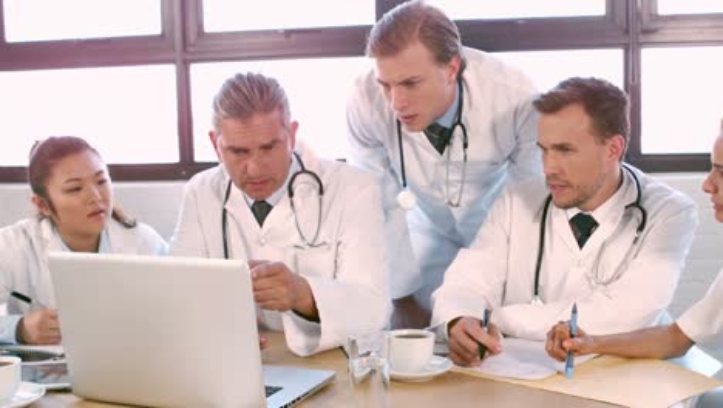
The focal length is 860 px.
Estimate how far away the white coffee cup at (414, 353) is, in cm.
146.6
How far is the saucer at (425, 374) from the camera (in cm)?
145.8
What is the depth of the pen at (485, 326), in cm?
169.5
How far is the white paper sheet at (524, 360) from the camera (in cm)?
156.9
